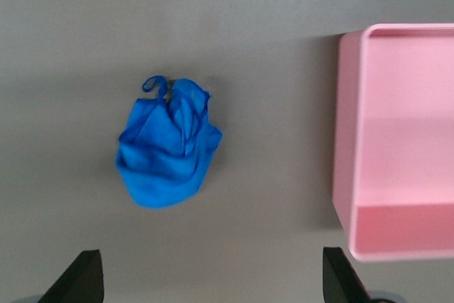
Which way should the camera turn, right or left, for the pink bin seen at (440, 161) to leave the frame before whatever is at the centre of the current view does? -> left
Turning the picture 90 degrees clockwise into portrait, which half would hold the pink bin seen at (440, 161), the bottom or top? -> bottom
